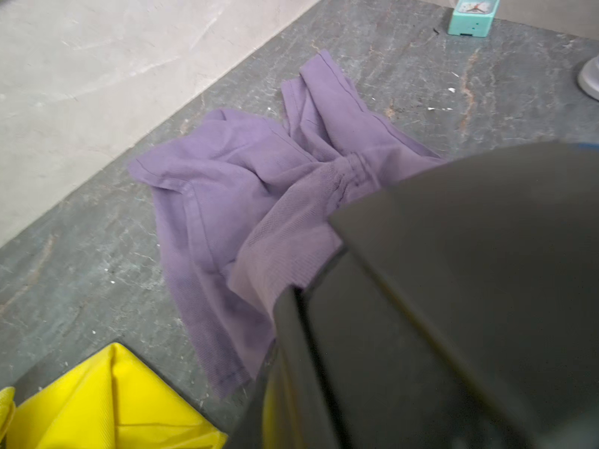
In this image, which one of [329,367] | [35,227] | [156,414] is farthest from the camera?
[35,227]

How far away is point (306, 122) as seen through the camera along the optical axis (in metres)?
0.353

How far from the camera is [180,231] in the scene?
0.351 m

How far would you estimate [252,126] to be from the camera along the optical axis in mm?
391

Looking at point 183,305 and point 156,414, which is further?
point 183,305

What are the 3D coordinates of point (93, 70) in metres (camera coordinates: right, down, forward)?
(-0.323, -0.226, 0.388)

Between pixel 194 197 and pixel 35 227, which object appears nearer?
pixel 194 197

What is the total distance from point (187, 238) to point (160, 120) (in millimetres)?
277

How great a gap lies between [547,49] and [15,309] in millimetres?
847

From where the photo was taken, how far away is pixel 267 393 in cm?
7.5

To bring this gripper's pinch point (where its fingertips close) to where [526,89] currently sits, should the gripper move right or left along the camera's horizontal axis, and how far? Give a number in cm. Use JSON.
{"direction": "right", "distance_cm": 31.5}

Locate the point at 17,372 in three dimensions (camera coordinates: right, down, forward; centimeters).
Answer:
(-34.7, 17.0, 32.1)

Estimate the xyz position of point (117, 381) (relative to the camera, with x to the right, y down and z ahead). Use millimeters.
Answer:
(-197, 159, 282)

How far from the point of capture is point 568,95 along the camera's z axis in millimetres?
320

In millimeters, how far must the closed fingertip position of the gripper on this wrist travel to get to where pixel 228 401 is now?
211

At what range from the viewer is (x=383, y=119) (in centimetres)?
34.1

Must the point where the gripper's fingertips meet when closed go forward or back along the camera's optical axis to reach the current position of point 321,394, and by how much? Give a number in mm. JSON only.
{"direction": "back", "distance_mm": 25}

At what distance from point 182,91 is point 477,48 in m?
0.526

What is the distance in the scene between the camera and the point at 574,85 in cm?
32.6

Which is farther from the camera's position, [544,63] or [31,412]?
[544,63]

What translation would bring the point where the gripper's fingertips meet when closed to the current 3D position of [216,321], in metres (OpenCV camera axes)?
(-0.096, 0.056, 0.196)

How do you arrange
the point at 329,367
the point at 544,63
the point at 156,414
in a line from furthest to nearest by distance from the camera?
the point at 544,63, the point at 156,414, the point at 329,367

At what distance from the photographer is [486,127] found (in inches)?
12.82

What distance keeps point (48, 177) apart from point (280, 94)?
41.3 centimetres

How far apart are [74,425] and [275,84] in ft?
1.662

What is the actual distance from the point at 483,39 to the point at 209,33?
1.577ft

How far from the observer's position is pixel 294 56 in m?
0.482
